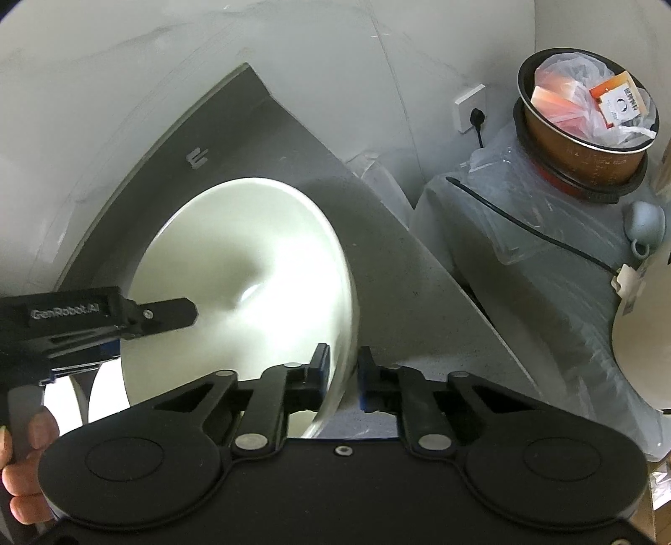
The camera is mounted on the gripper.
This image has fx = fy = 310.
How far into the scene is the pale bowl at (252,285), counting from the camera?
A: 80 cm
B: 9 cm
C: 39 cm
D: 19 cm
D
Of the point at (131,482) and the point at (602,312), which sits deeper in the scene?
A: the point at (131,482)
B: the point at (602,312)
B
How much farther away does the point at (435,88) sit than the point at (238,31)?
A: 31 cm
B: 12 cm
C: 19 cm
D: 7 cm
C
Is it the point at (408,352) or the point at (445,215) that's closer to the camera?
A: the point at (408,352)
B: the point at (445,215)
A
Give me the depth of the point at (229,288).
A: 31 cm
B: 51 cm
C: 18 cm
C
